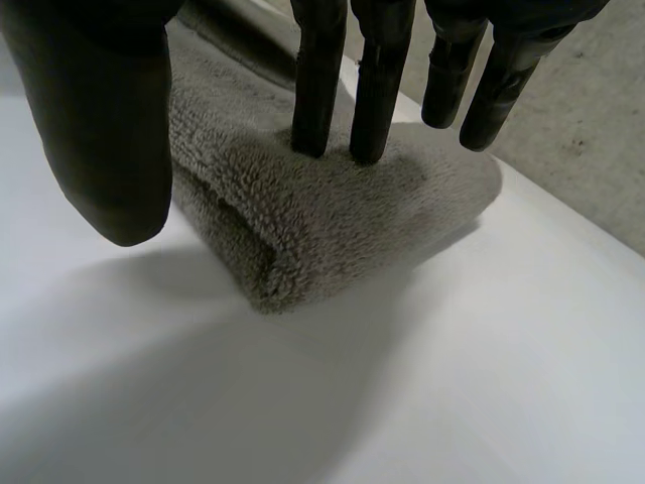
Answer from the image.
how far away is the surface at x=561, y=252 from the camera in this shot Its depth is about 0.433 meters.
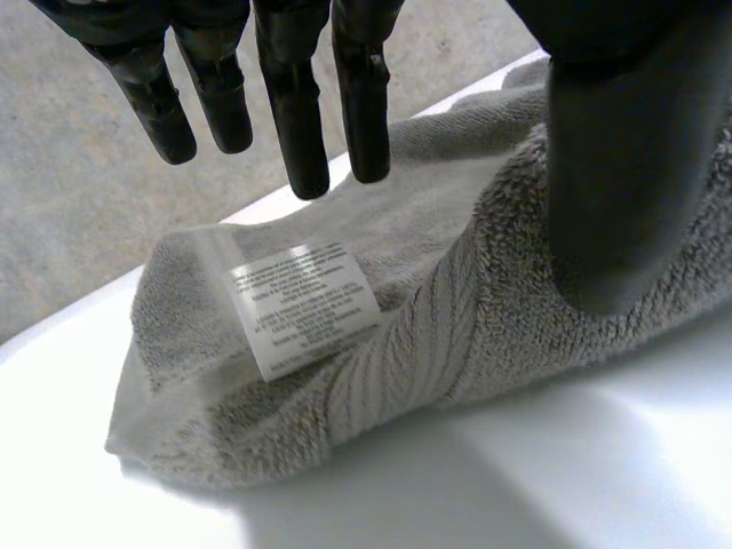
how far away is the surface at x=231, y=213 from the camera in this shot Its depth is about 0.646 meters.
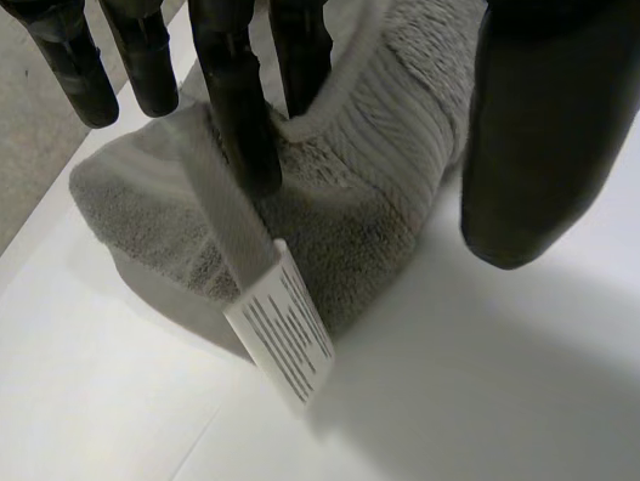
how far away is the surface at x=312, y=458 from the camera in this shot Its depth is about 0.206 meters.
